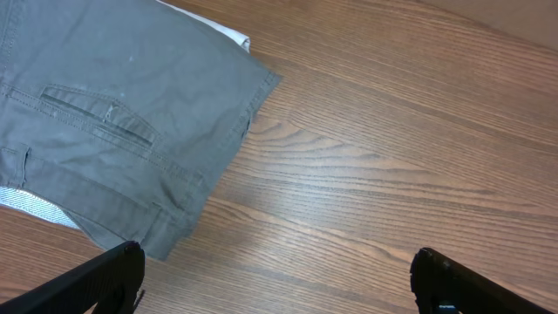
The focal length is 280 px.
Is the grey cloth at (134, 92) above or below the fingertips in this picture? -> In the picture, the grey cloth at (134, 92) is above the fingertips.
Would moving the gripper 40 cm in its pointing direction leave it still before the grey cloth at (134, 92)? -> no
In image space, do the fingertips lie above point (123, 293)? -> Yes.
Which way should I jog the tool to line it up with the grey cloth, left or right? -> Easy: left.
